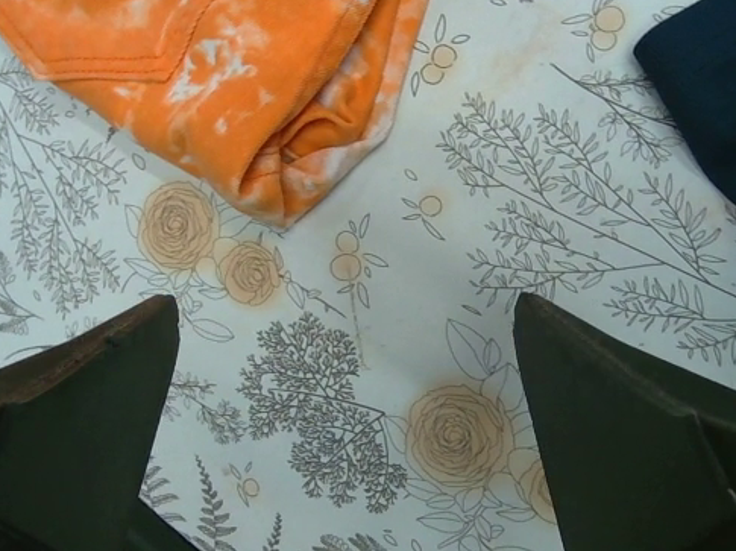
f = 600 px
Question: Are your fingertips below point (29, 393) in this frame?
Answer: no

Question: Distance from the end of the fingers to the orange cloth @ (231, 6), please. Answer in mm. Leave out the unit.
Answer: 129

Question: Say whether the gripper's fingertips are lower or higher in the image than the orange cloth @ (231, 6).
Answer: lower

